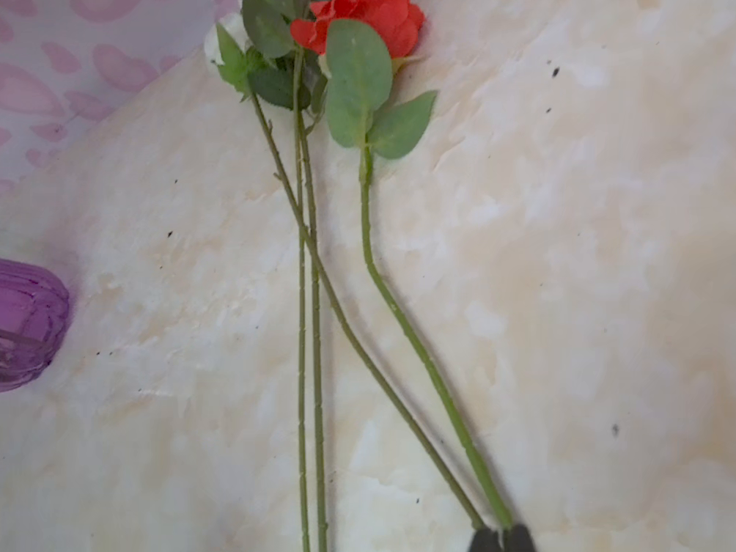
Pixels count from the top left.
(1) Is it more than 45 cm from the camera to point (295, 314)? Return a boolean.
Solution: false
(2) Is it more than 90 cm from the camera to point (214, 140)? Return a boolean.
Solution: false
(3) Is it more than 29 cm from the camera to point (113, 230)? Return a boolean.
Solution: true
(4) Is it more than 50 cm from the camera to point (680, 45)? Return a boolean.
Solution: false
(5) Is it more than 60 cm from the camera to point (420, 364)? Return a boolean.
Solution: false
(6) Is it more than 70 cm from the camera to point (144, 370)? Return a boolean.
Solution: false
